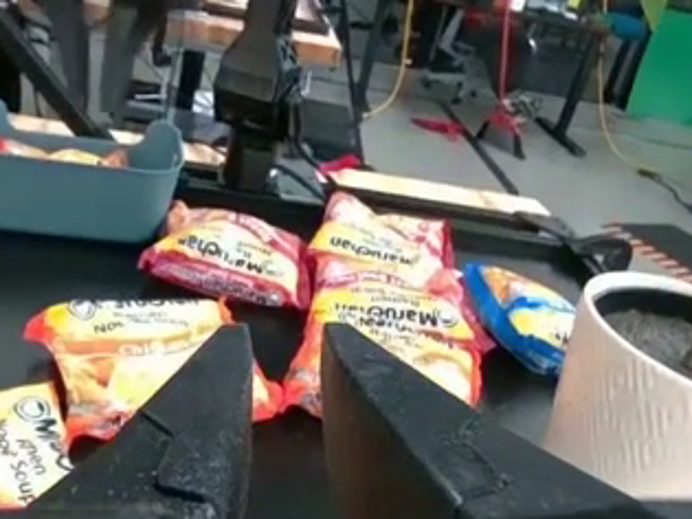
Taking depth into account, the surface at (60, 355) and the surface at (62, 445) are 8.6 cm apart.
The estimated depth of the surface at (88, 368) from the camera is 42.3 cm.
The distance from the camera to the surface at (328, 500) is 42.1 cm.
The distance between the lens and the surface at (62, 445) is 35.3 cm.
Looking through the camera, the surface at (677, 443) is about 38.6 cm away.
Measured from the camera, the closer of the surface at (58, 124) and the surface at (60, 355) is the surface at (60, 355).
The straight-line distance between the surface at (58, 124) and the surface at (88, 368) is 28.4 cm.
